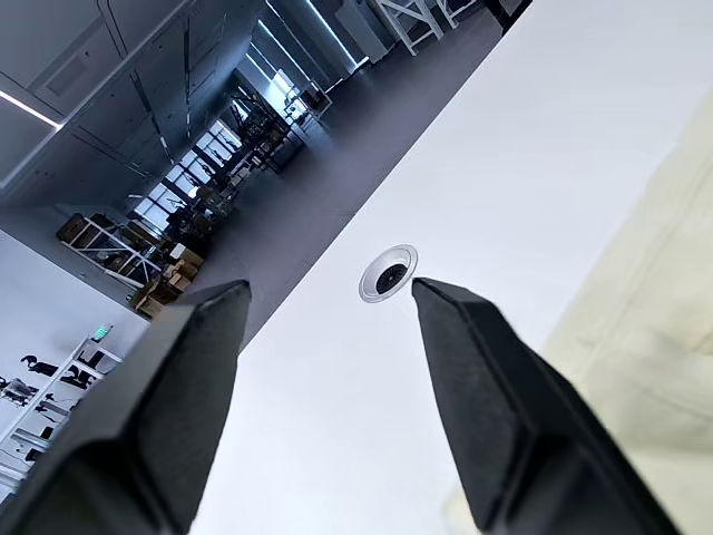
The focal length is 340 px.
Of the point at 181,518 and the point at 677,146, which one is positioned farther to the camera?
the point at 677,146

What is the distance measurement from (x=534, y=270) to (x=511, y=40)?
0.505m

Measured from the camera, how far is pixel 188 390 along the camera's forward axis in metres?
0.066

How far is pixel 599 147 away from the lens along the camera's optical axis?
0.784ft

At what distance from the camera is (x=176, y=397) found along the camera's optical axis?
6.3 centimetres

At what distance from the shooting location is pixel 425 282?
101mm

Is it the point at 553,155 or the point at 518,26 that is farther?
the point at 518,26

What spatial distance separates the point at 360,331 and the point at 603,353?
18.9 cm

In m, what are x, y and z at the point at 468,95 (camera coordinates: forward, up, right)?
(0.525, 0.290, 0.177)

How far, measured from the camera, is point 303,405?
0.942 feet

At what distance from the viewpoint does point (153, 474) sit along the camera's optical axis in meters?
0.056

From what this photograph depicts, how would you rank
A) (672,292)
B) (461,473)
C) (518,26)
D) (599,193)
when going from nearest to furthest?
(461,473) < (672,292) < (599,193) < (518,26)

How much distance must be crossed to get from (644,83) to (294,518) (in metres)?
0.391

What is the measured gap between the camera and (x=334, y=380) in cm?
27.9

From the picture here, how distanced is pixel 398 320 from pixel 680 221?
17.5cm

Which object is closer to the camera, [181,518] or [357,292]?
[181,518]

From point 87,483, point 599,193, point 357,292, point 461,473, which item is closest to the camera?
point 87,483

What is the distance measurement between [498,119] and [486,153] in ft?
0.221

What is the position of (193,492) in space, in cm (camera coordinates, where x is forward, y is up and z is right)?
(6.8, -4.2, -3.2)

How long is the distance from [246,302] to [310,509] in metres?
0.170

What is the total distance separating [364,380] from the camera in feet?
0.824

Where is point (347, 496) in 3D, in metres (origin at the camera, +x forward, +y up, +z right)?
(0.194, -0.123, -0.004)

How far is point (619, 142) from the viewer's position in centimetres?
22.9
